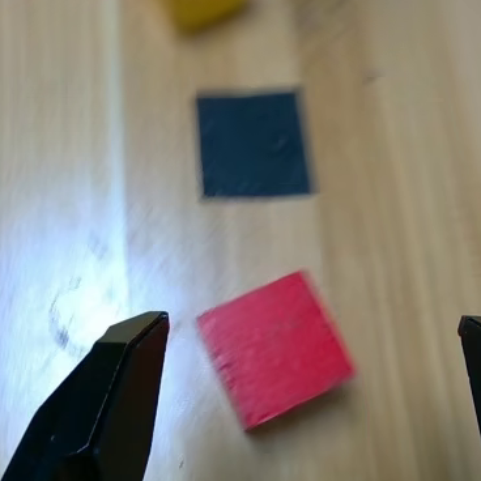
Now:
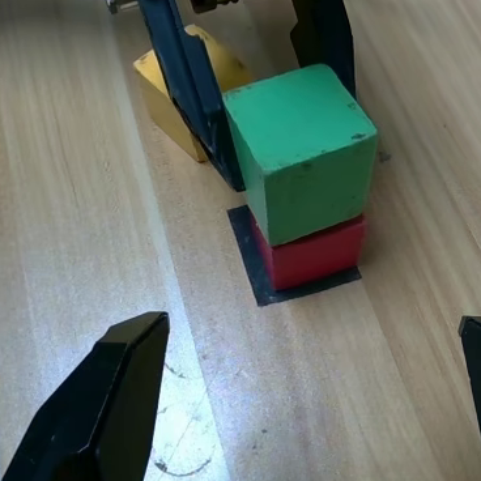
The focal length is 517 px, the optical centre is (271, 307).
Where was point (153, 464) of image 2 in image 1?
[54, 333]
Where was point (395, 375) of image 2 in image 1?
[324, 300]
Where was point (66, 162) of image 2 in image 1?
out of view
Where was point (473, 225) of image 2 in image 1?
[444, 169]
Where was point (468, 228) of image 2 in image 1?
[438, 171]
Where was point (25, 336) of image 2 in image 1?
out of view
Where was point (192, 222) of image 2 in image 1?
[153, 94]
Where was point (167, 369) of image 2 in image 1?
[91, 241]
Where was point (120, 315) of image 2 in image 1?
[53, 174]
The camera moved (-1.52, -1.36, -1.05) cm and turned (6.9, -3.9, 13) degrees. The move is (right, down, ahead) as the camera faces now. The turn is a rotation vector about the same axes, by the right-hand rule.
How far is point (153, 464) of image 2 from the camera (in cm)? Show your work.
Match in image 1: (54, 333)
Lens distortion: small
Without the rotation = (54, 333) rotated by (-6.9, 3.9, -13) degrees = (109, 438)
Parallax in x = 109 - 153 = -44 px
Pixels from centre = 109 - 271 = -162 px
Depth = (focal length × move right - pixels from centre × move ahead) / parallax = (517 × (-1.52) - (-162) × (-1.05)) / (-44) = (-785.84 - 170.1) / (-44) = -955.94 / (-44) = 21.7 cm
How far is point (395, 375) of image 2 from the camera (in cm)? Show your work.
Match in image 1: (324, 300)
Lens distortion: small
Without the rotation = (324, 300) rotated by (-6.9, 3.9, -13) degrees = (364, 346)
Parallax in x = 364 - 395 = -31 px
Pixels from centre = 364 - 271 = 93 px
Depth = (focal length × move right - pixels from centre × move ahead) / parallax = (517 × (-1.52) - 93 × (-1.05)) / (-31) = (-785.84 - (-97.65)) / (-31) = -688.19 / (-31) = 22.2 cm
